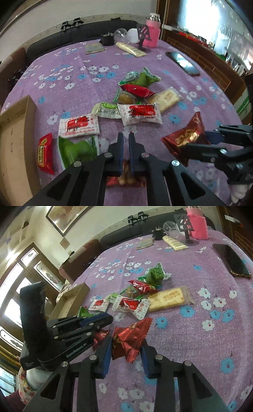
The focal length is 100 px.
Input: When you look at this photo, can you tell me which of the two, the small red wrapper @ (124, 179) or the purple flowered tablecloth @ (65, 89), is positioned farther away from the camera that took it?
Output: Seen from the camera, of the small red wrapper @ (124, 179) and the purple flowered tablecloth @ (65, 89) the further one is the purple flowered tablecloth.
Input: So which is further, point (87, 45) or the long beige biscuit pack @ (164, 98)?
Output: For point (87, 45) versus the long beige biscuit pack @ (164, 98), the deeper object is point (87, 45).
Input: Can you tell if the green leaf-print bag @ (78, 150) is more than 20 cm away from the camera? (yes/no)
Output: no
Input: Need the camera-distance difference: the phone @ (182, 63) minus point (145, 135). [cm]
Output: Relative to the camera, the phone @ (182, 63) is deeper than point (145, 135) by 16.6 cm.
